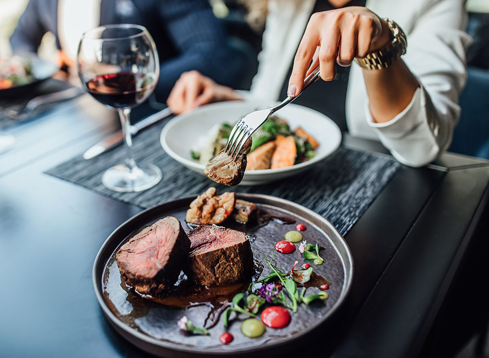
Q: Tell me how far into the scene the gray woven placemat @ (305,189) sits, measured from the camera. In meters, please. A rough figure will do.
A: 0.69 meters, roughly.
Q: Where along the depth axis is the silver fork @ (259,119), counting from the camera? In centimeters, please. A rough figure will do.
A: Estimated at 57 centimeters.
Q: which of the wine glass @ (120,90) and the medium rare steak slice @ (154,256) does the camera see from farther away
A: My answer is the wine glass.
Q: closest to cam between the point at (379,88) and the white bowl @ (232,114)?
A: The point at (379,88), by the look of it.
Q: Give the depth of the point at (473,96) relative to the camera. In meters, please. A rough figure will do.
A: 0.98 meters or so.
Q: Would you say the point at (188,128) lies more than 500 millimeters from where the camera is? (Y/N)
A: Y
